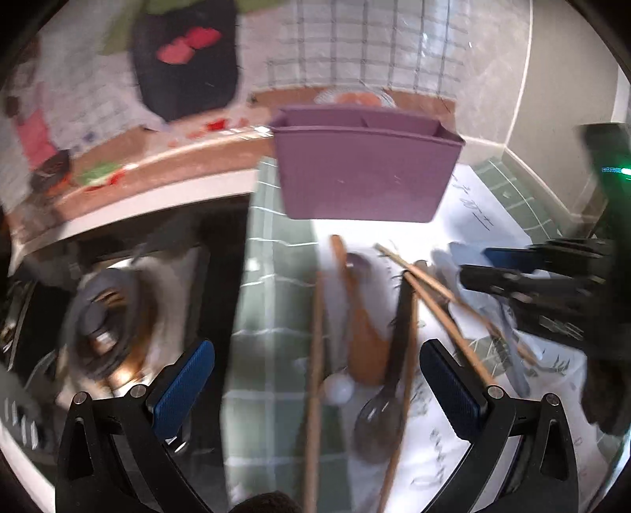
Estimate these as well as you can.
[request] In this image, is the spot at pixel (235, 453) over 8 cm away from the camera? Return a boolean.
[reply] True
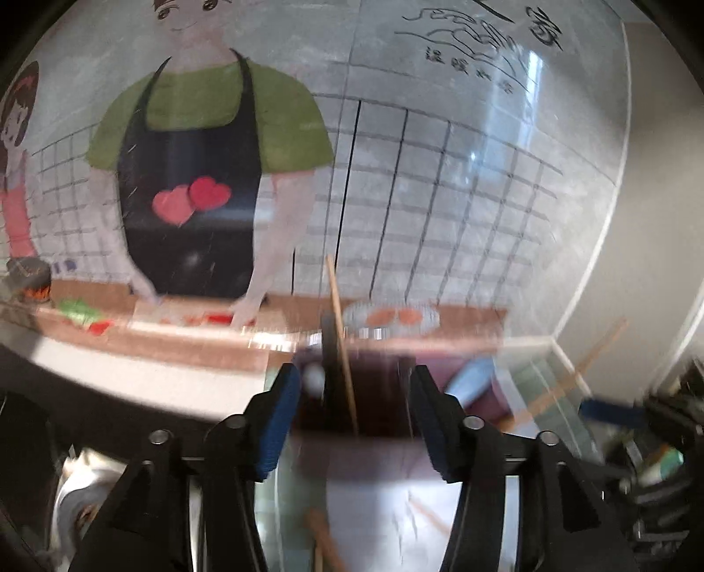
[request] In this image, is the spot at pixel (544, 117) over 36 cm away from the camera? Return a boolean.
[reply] False
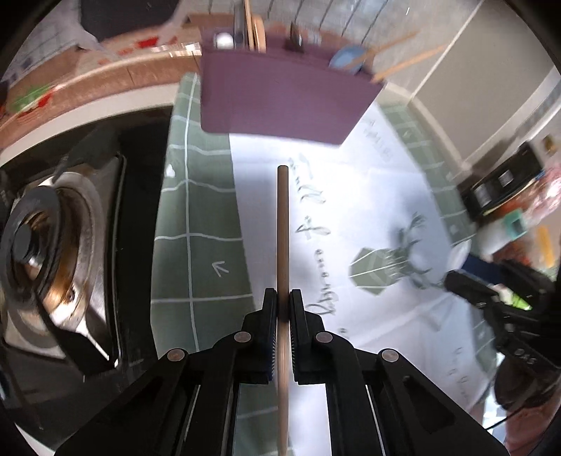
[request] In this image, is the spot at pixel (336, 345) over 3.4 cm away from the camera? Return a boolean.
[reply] True
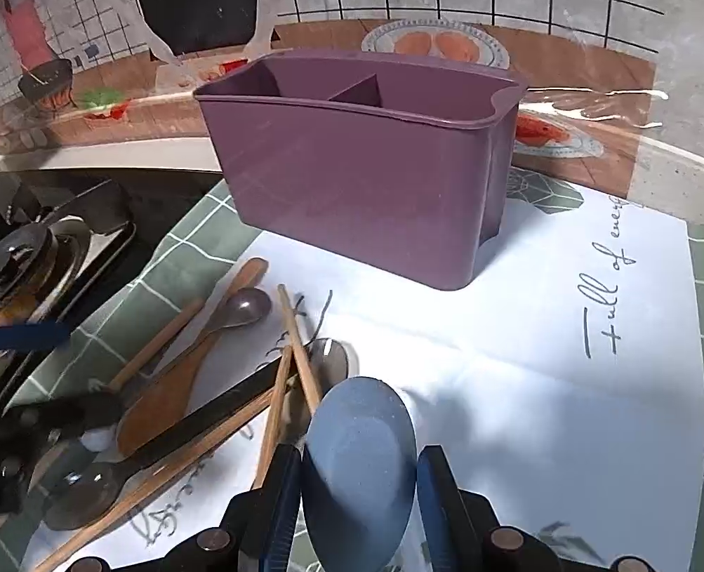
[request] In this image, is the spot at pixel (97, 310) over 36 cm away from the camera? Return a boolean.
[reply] False
